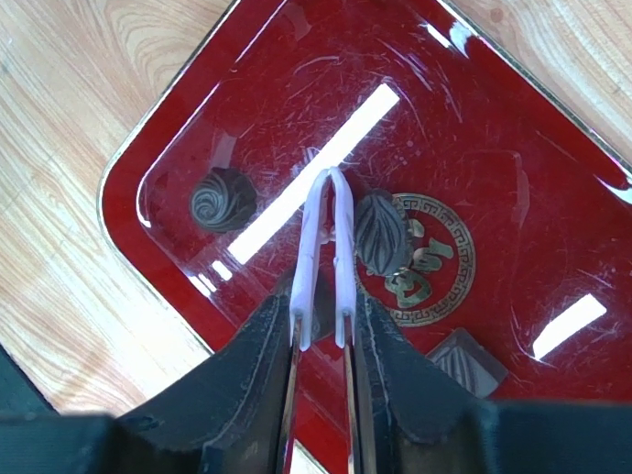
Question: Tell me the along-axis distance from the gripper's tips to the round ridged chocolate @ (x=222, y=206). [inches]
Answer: Approximately 3.4 in.

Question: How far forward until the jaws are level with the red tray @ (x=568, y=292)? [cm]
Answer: Approximately 4.9 cm.

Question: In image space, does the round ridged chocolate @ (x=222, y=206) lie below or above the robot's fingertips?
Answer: Above.

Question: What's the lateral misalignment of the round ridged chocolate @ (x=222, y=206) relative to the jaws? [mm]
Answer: Left by 40 mm.

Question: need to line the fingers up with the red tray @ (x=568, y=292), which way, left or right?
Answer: Right.

